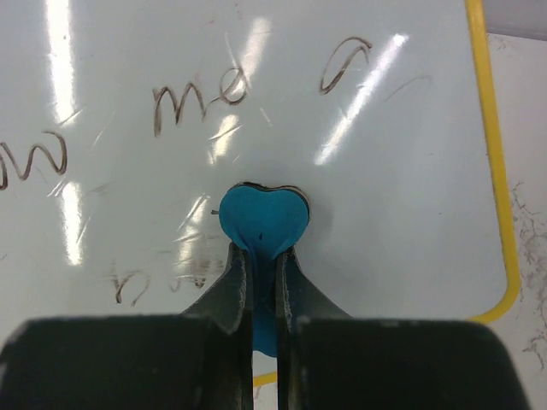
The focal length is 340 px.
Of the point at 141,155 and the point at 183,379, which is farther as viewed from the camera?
the point at 141,155

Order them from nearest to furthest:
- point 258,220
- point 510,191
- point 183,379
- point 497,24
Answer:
point 183,379, point 258,220, point 510,191, point 497,24

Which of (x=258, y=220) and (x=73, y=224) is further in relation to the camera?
(x=73, y=224)

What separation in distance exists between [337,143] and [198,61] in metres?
0.066

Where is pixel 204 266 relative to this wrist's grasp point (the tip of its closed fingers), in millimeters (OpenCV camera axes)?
(-29, 7, 4)

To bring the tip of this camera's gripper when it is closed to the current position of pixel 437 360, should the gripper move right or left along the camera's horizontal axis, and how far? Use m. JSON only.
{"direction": "right", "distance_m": 0.018}

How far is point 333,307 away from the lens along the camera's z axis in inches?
3.17

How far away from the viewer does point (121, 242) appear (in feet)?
0.489

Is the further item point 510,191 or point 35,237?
point 510,191

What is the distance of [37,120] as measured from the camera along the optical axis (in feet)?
0.441

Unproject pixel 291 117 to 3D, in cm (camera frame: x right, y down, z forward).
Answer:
(0.8, -3.7, 13.8)

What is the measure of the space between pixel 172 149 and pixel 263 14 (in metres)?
0.064

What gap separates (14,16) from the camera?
0.123 meters

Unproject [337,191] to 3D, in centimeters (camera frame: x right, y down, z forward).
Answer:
(2.9, -0.6, 14.9)

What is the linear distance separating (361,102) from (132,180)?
10.3cm

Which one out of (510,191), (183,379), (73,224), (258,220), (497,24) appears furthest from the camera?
(497,24)

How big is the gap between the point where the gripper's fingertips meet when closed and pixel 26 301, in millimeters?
114

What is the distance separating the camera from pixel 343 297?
0.539 feet

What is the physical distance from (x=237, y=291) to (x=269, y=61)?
9.1 cm

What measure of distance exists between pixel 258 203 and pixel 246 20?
0.234 ft

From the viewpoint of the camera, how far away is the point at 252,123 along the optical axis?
0.138 m

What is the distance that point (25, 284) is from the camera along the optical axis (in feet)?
0.504

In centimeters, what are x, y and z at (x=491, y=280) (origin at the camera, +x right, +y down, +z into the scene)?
(12.5, 4.3, 18.9)

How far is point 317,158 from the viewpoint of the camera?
14.4 centimetres

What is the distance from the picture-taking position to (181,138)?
13.9cm

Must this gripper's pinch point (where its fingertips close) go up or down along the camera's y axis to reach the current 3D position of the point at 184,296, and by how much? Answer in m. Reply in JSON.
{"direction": "down", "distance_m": 0.021}

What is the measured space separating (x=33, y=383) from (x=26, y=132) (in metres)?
0.139
